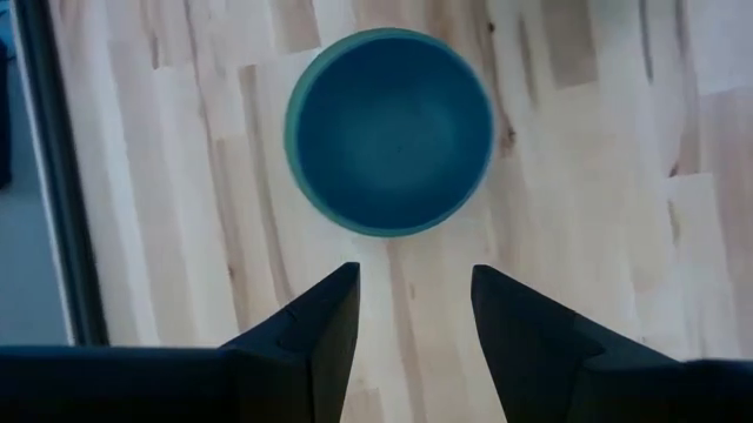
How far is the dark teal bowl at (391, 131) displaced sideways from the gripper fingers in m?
0.001 m to the left
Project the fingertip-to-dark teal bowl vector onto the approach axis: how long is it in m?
0.254 m
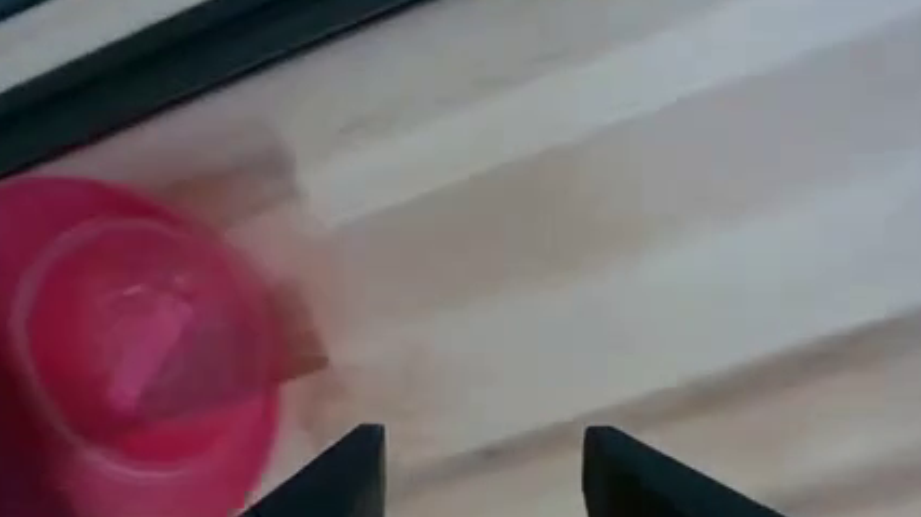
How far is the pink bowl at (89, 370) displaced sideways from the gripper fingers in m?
0.120 m to the left
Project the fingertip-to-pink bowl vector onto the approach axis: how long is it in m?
0.125 m
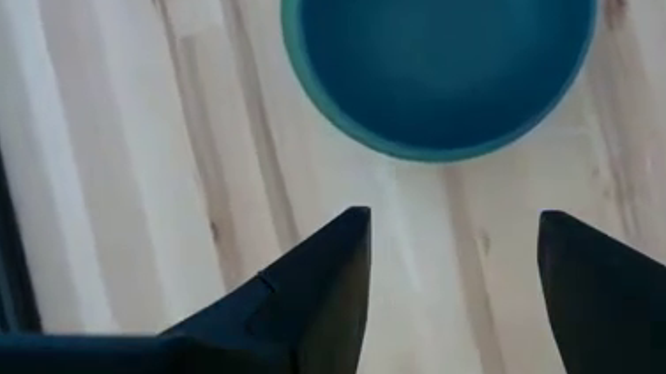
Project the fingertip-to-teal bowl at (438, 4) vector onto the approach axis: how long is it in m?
0.247 m
